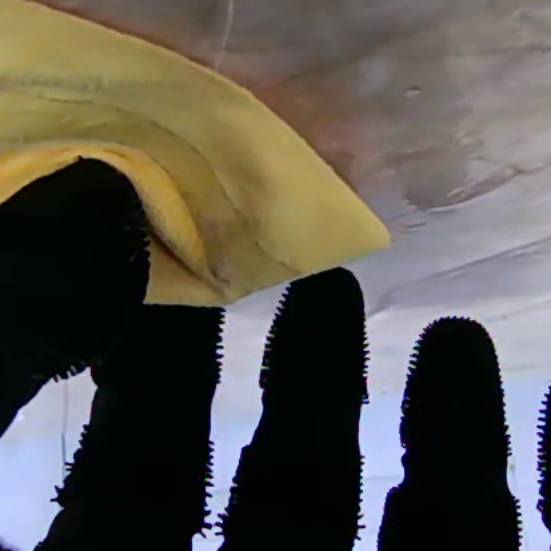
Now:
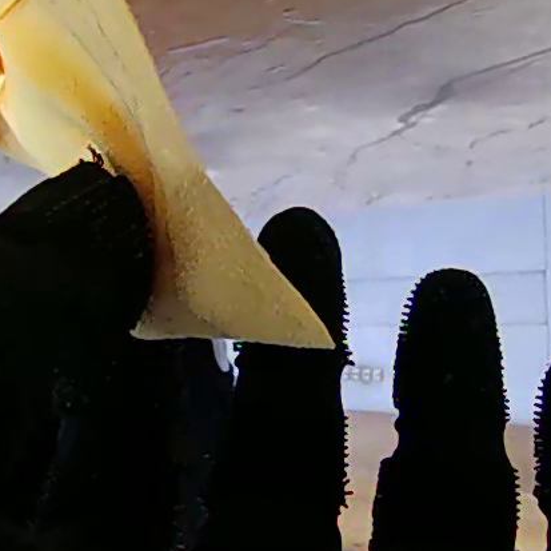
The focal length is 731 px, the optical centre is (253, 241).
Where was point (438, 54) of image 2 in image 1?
[374, 266]
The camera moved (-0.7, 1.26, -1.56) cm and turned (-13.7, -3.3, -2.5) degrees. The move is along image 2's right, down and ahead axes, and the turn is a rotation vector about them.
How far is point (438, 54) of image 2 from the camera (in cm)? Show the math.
Same point in image 1: (374, 266)
Lens distortion: small
Without the rotation = (374, 266) rotated by (13.7, 3.3, 2.5) degrees = (423, 95)
Parallax in y = 95 − 54 = 41 px
Pixels from centre = 95 − 241 = -146 px
Depth = (focal length × move down − pixels from centre × move ahead) ÷ parallax = (731 × 1.26 − (-146) × (-1.56)) ÷ 41 = (921.06 − 227.76) ÷ 41 = 693.3 ÷ 41 = 16.9 cm
